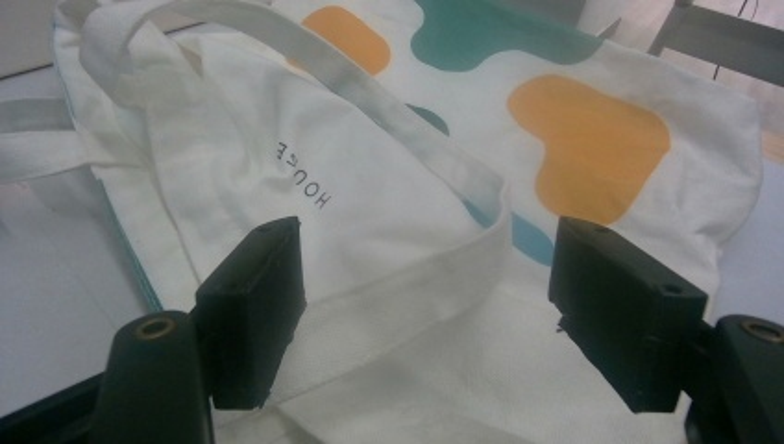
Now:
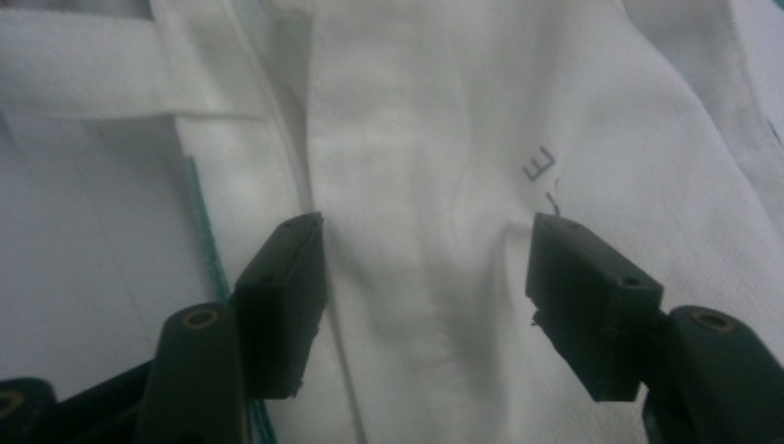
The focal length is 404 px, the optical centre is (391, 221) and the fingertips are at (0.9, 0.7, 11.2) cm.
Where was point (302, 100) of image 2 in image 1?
[149, 148]
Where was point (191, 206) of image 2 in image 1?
[113, 233]
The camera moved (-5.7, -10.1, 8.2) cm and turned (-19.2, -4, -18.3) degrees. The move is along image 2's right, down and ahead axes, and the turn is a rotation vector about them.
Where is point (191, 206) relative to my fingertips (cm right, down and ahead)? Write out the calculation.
In image 1: (113, 233)
Lens distortion: small
Corrected for the turn = (113, 233) rotated by (19.2, 4, 18.3) degrees = (164, 9)
Disparity in y = 9 - 206 = -197 px
Pixels from centre = 9 - 221 = -212 px
Depth = (focal length * move down - pixels from centre * move ahead) / disparity = (404 * (-10.1) - (-212) * 8.2) / (-197) = (-4080.4 - (-1738.4)) / (-197) = -2342 / (-197) = 11.9 cm
Right of the camera = (x - centre x) * depth / focal length = (191 - 391) * 11.9 / 404 = -5.9 cm
Down from the camera = (y - centre y) * depth / focal length = (206 - 221) * 11.9 / 404 = -0.4 cm
Offset = (right, down, depth) - fingertips = (-5.9, -0.4, 11.9) - (0.9, 0.7, 11.2) = (-6.8, -1.1, 0.7) cm
Is that point where the fingertips would close? no
